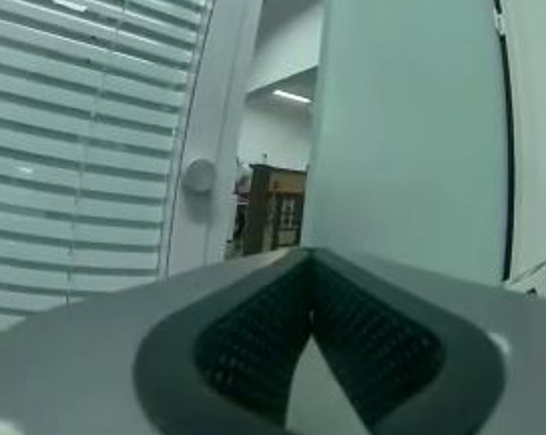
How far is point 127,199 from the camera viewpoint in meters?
0.28

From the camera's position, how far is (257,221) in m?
2.69

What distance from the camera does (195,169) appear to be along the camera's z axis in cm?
29.5

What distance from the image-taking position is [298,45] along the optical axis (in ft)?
6.71

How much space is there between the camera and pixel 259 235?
2.71 metres

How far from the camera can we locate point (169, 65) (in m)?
0.27

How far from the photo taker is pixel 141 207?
0.29 metres

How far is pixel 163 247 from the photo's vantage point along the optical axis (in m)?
0.30
